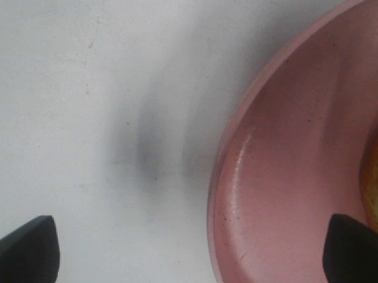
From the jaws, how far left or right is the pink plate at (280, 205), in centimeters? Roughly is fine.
right: 5 cm
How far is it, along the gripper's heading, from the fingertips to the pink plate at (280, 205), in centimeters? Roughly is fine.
6 cm
